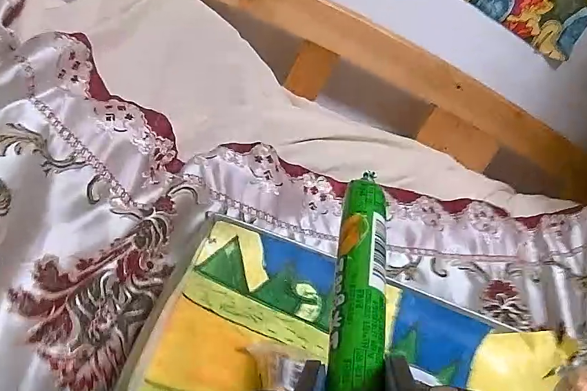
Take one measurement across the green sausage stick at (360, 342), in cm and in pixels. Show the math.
Physical size ~ 1.7 cm
Edges: (330, 342), (386, 343)
Size in the image = sqrt((386 - 330)**2 + (343 - 342)**2) = 56 px
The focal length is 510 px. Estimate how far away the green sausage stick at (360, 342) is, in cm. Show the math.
Distance = focal length * physical size / size in the image = 510 * 1.7 / 56 = 15.5 cm
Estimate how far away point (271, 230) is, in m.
0.459
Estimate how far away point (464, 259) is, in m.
0.565
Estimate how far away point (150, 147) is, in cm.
41.0
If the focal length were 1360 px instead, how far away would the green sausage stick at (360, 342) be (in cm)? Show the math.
Distance = focal length * physical size / size in the image = 1360 * 1.7 / 56 = 41.3 cm
